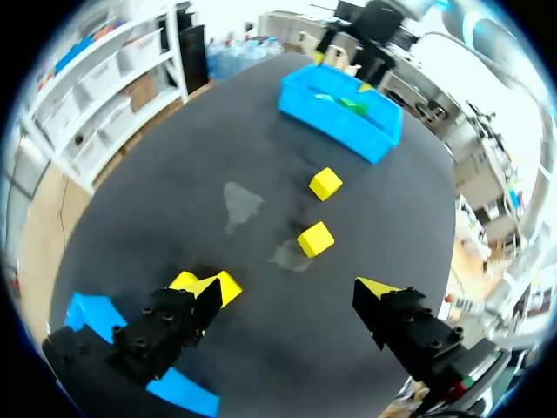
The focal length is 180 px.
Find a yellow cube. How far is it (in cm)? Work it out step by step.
Position in the image: (316, 239)
Opposite edges: (308, 228), (322, 250)
Span in the image = √((322 − 308)² + (250 − 228)²) = 26 px
Physical span ≈ 3.2 cm
Depth = focal length × physical span / span in the image = 180 × 3.2 / 26 = 22.2 cm
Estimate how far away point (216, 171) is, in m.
0.257
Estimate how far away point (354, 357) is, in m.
0.193
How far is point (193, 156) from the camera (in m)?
0.259
